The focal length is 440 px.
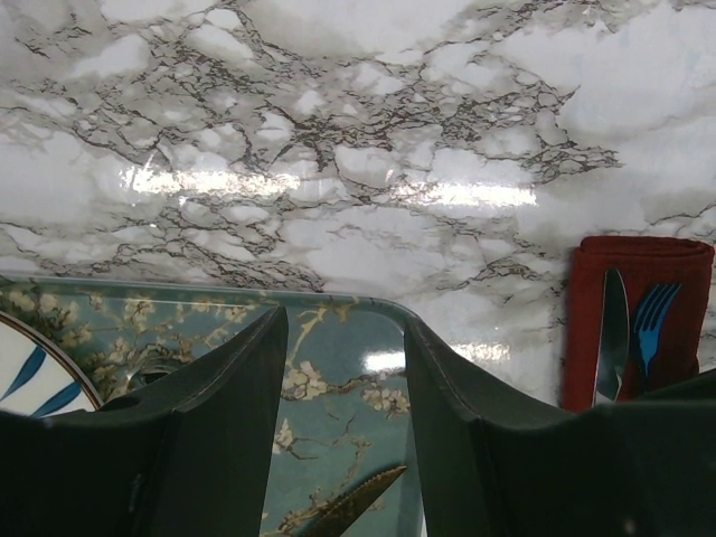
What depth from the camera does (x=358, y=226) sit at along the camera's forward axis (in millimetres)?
262

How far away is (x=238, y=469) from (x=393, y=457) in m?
0.206

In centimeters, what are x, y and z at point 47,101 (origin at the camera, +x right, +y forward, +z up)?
(-16.5, 22.8, 9.1)

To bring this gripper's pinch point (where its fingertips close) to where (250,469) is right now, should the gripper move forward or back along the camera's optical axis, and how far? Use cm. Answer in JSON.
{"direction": "back", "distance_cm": 4.5}

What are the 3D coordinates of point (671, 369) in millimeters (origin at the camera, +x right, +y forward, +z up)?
(204, 284, -63)

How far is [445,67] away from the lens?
0.256 meters

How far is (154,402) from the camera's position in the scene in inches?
3.01

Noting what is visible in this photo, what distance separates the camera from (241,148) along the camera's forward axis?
0.246m

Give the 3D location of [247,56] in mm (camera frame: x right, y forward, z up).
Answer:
(-62, 239, 119)

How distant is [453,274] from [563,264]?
7.5 cm

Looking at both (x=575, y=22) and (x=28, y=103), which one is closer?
(x=28, y=103)

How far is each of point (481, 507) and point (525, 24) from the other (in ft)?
0.924

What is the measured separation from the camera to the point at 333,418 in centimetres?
27.1

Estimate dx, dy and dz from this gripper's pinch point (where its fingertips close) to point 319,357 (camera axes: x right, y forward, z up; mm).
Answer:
(-19, 115, -32)

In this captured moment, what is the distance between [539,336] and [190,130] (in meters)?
0.250

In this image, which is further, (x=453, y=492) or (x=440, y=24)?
(x=440, y=24)

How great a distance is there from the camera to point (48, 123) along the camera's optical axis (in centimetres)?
22.9

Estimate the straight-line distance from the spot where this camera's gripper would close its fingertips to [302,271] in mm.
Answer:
117

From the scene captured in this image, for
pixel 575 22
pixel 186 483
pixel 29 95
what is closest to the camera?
pixel 186 483

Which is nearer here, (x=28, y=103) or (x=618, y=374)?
(x=28, y=103)

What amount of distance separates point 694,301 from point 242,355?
0.966ft

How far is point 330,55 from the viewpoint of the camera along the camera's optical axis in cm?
24.6

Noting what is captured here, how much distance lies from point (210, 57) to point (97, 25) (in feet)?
0.190

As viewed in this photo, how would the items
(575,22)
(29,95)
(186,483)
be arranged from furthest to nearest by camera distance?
(575,22)
(29,95)
(186,483)

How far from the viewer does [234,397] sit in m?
0.092

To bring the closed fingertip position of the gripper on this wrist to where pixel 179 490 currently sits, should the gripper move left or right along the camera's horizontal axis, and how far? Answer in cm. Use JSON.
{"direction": "left", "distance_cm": 2.1}

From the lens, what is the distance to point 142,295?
24.5cm
